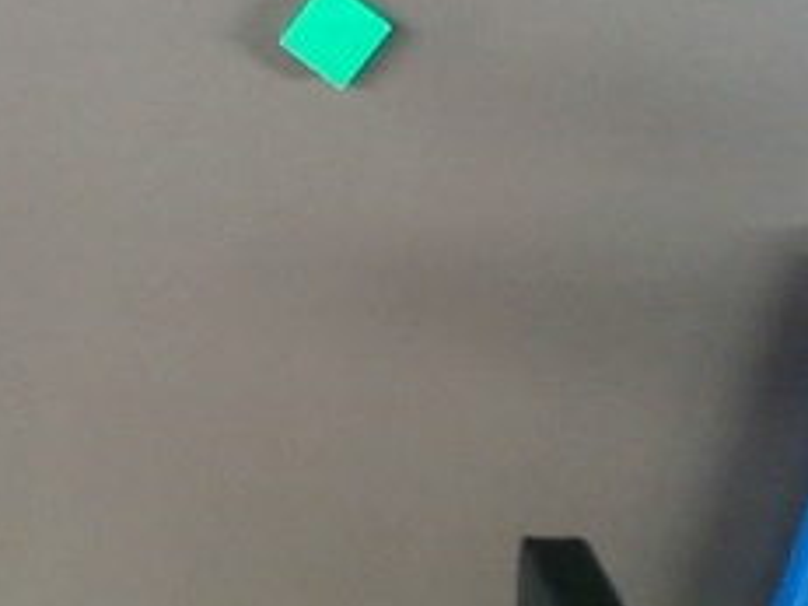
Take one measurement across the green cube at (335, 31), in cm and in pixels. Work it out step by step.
Physical size ≈ 3.7 cm
Endpoints: (308, 68), (359, 1)
Size in pixels = √((359 - 308)² + (68 - 1)²) = 84 px
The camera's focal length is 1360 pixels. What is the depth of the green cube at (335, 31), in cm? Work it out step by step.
Depth = focal length · physical size / size in pixels = 1360 · 3.7 / 84 = 59.9 cm
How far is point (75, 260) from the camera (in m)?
0.650
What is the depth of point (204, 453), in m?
0.664
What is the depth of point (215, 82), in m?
0.629
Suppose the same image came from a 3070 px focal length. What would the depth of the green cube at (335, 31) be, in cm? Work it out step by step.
Depth = focal length · physical size / size in pixels = 3070 · 3.7 / 84 = 135.2 cm
